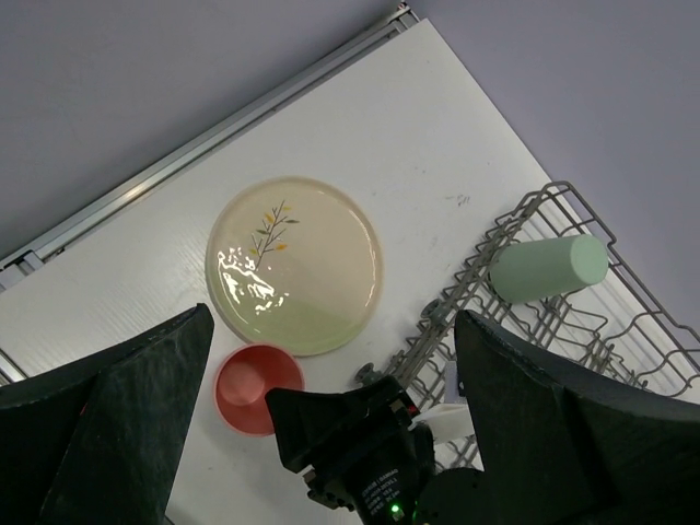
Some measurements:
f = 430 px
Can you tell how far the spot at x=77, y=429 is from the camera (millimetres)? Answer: 77 mm
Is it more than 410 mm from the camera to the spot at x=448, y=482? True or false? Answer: false
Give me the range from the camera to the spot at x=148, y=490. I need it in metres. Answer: 0.104 m
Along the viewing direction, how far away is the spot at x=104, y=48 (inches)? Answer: 11.5 in
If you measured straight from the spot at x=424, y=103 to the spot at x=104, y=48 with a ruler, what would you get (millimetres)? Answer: 447 mm
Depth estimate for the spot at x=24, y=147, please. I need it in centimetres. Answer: 31.6 cm
